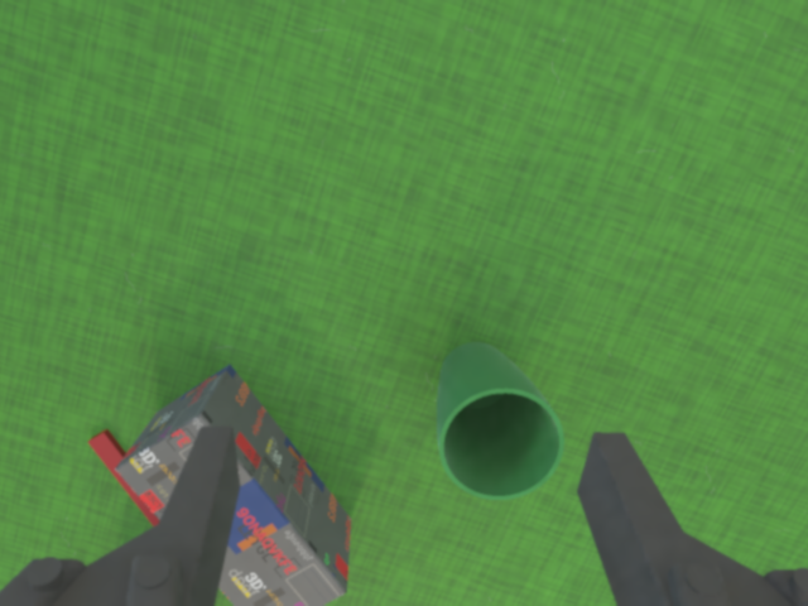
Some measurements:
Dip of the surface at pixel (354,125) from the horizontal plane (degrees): 0
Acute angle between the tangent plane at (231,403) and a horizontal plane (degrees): 90
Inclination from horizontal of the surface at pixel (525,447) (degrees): 85
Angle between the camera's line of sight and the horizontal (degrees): 74
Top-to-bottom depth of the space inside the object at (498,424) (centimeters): 6.6
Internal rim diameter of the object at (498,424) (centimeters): 4.5
